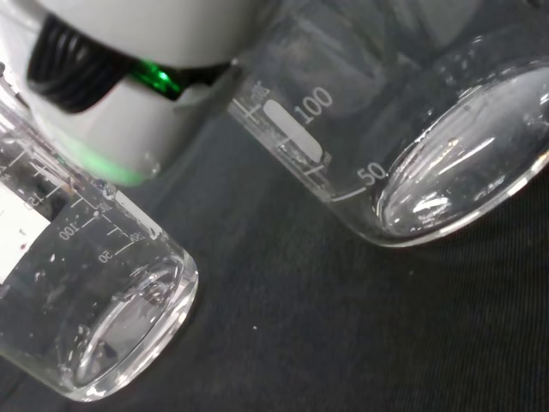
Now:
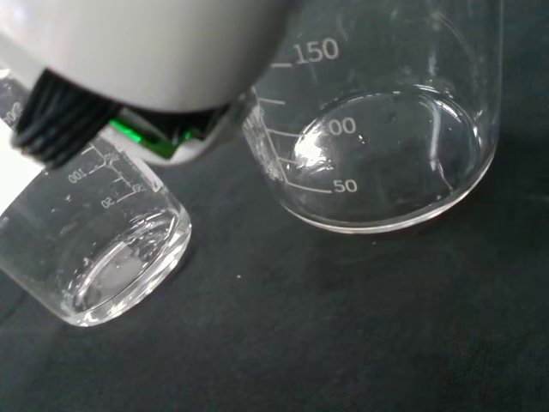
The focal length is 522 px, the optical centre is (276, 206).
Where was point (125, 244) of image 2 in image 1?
[125, 303]
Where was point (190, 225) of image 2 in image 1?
[196, 272]
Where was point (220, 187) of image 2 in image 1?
[225, 225]
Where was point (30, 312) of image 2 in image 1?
[35, 387]
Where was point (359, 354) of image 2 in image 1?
out of view
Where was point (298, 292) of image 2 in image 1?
[326, 341]
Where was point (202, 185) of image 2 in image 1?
[206, 225]
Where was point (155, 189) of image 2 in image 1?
[153, 236]
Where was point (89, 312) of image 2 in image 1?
[93, 385]
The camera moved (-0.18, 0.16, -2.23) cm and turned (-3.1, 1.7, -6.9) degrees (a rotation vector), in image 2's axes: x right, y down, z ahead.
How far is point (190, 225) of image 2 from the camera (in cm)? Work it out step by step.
Match in image 1: (196, 272)
Lens distortion: small
Corrected for the turn = (196, 272) rotated by (3.1, -1.7, 6.9) degrees = (175, 233)
Shift in x = 175 - 190 = -15 px
Pixels from centre = 175 - 276 = -101 px
Depth = (focal length × move right - pixels from centre × move ahead) / shift = (522 × (-0.18) - (-101) × (-2.23)) / (-15) = (-93.96 - 225.23) / (-15) = -319.19 / (-15) = 21.3 cm
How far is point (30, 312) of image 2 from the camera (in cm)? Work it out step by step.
Match in image 1: (35, 387)
Lens distortion: small
Corrected for the turn = (35, 387) rotated by (3.1, -1.7, 6.9) degrees = (2, 327)
Shift in x = 2 - 30 = -28 px
Pixels from centre = 2 - 276 = -274 px
Depth = (focal length × move right - pixels from centre × move ahead) / shift = (522 × (-0.18) - (-274) × (-2.23)) / (-28) = (-93.96 - 611.02) / (-28) = -704.98 / (-28) = 25.2 cm
